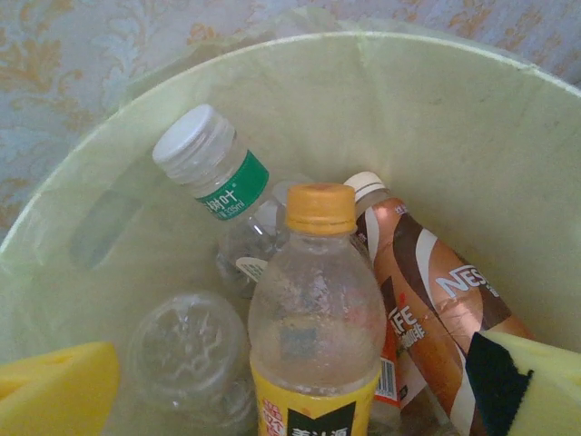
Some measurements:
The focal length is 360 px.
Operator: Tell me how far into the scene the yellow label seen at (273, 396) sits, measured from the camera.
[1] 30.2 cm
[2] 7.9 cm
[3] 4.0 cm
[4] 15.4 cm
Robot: 4
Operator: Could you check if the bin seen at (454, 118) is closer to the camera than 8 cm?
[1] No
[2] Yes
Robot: 1
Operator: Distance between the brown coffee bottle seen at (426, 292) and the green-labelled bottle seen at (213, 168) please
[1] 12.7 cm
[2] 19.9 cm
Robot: 1
